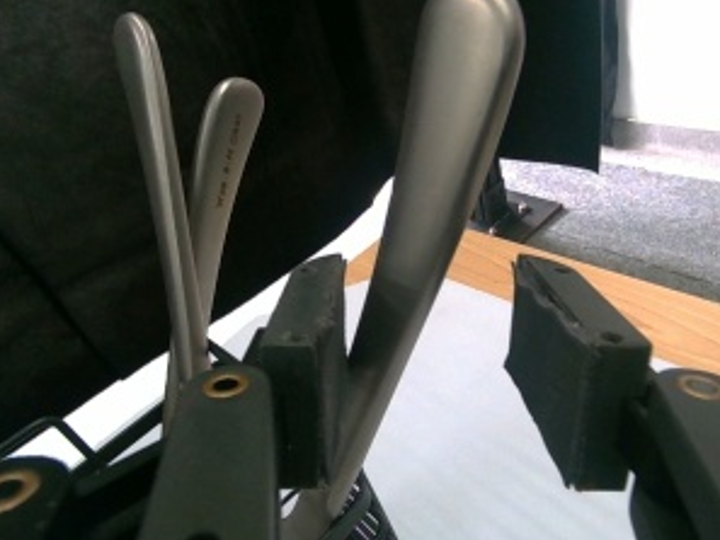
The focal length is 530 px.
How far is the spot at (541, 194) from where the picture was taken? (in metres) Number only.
1.582

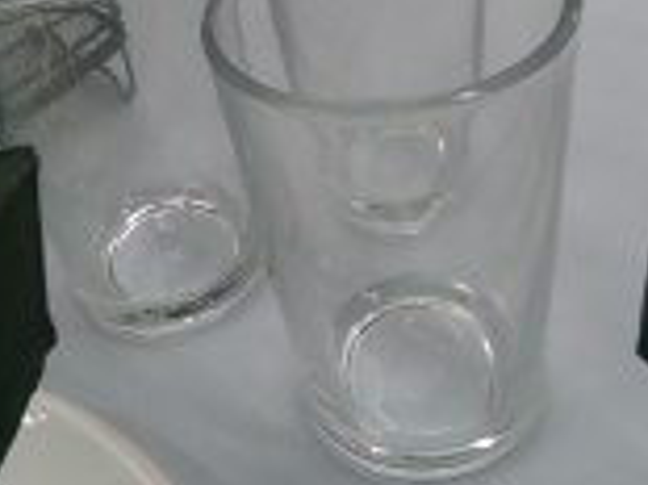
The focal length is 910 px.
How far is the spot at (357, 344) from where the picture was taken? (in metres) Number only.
0.177

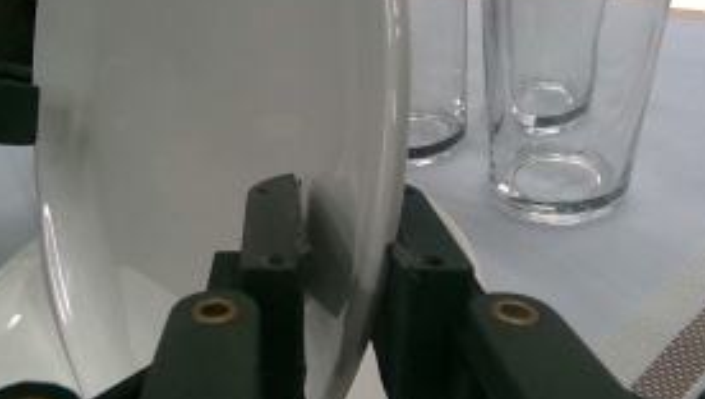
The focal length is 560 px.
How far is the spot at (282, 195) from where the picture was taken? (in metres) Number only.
0.096

